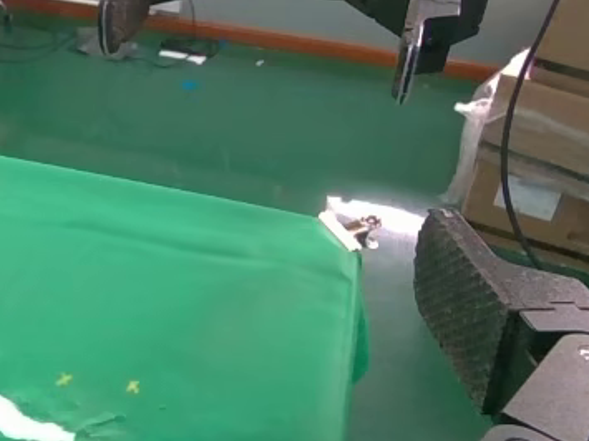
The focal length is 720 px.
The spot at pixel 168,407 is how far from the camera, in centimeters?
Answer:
62.3 centimeters.
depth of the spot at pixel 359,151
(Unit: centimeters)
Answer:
263.2 centimeters.
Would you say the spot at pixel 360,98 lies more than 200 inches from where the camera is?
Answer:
No.
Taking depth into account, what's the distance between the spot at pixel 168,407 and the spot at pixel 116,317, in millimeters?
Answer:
118 millimeters.
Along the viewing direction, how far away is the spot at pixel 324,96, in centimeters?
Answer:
297.4 centimeters.
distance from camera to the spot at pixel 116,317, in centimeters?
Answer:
69.7 centimeters.
